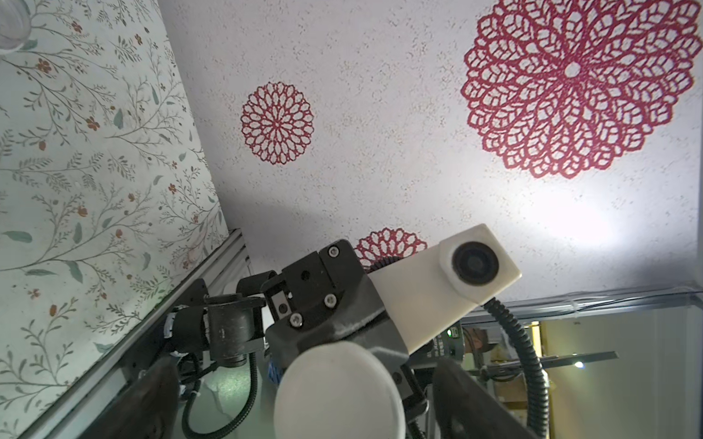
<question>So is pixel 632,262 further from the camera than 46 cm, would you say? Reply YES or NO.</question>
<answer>YES</answer>
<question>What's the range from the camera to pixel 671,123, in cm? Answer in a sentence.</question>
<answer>The estimated depth of pixel 671,123 from the camera is 61.2 cm.</answer>
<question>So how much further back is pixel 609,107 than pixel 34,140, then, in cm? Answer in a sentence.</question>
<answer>Taking pixel 34,140 as the reference, pixel 609,107 is farther away by 31.9 cm.</answer>
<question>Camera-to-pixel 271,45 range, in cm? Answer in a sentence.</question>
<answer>Pixel 271,45 lies at roughly 57.4 cm from the camera.</answer>
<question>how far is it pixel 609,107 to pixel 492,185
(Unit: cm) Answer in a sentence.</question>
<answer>Measured point to point, pixel 609,107 and pixel 492,185 are 22.0 cm apart.</answer>
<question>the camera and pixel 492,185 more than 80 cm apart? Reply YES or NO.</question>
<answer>NO</answer>
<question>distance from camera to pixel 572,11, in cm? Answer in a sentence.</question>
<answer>The estimated depth of pixel 572,11 from the camera is 55.4 cm.</answer>
